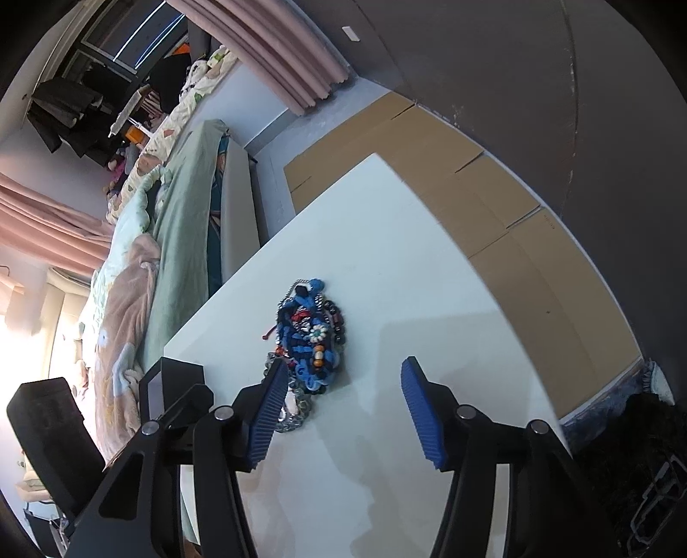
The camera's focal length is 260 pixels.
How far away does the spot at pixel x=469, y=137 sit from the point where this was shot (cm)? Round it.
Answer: The spot at pixel x=469, y=137 sits about 69 centimetres away.
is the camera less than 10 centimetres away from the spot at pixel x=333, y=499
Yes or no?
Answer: No
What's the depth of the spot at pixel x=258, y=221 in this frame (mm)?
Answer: Maybe 1141 millimetres.
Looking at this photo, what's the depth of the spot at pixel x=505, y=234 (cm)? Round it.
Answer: About 56 centimetres.
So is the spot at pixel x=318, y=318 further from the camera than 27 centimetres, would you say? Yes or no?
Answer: No
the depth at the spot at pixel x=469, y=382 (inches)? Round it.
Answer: Around 5 inches.
